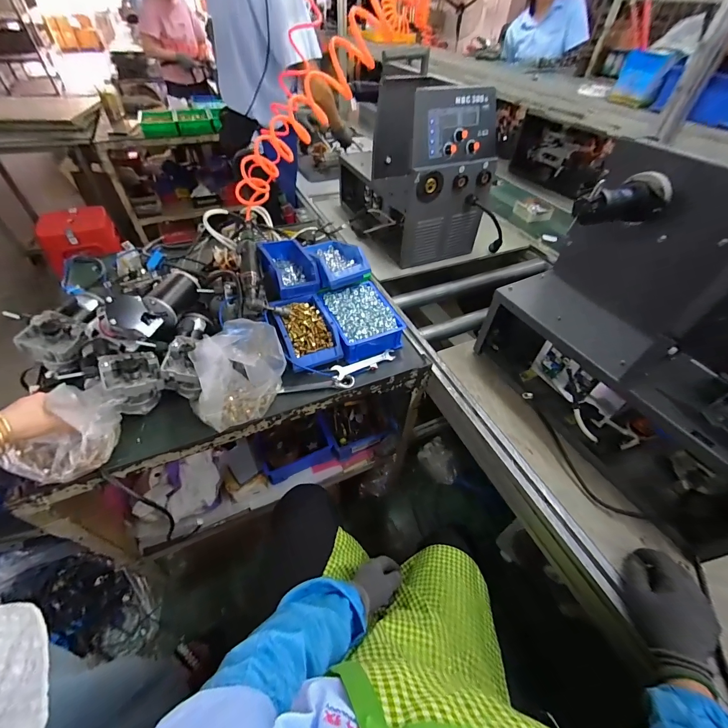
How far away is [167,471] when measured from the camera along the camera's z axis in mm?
821

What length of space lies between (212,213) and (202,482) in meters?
0.677

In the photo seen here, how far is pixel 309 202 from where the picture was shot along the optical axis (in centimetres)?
139.7

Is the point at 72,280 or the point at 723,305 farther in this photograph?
the point at 72,280

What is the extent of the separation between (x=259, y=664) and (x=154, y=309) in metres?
0.612

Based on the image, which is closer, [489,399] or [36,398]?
[36,398]

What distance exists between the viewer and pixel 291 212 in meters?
1.298

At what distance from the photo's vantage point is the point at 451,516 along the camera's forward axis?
1230mm

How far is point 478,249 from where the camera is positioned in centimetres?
109.8

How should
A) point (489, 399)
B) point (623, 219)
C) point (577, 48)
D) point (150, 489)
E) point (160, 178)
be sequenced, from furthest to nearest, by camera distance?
1. point (160, 178)
2. point (577, 48)
3. point (150, 489)
4. point (489, 399)
5. point (623, 219)

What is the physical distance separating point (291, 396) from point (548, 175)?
5.360 ft

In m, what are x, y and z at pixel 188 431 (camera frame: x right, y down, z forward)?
(-0.358, 0.138, 0.680)

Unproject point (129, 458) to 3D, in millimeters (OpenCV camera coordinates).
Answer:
(-415, 167, 591)

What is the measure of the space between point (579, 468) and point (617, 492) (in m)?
0.063

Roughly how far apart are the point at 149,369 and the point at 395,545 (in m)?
1.023

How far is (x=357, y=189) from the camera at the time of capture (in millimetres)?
1253

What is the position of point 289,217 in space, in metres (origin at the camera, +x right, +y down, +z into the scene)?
(-0.289, -0.571, 1.300)

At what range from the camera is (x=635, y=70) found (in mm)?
858

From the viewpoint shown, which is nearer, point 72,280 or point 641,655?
point 641,655

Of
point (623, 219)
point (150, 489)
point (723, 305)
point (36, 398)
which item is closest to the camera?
point (723, 305)

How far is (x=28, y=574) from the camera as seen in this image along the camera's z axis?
40.74 inches

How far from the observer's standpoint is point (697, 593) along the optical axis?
417mm

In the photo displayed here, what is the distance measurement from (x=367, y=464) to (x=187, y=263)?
805 millimetres
